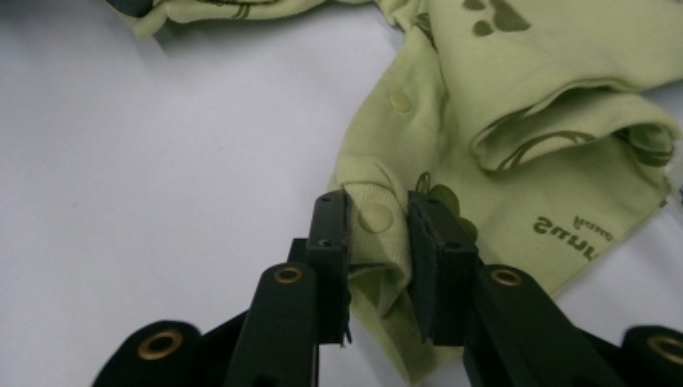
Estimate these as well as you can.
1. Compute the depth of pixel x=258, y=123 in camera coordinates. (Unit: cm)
Looks like 15.9 cm.
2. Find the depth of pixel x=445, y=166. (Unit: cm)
Somewhere near 12.1 cm.
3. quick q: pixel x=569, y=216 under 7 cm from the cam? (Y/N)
N
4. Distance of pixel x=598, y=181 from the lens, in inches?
That's 4.0 in.
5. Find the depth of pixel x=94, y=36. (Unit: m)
0.201 m.
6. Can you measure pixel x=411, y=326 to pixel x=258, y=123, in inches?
About 4.3 in.
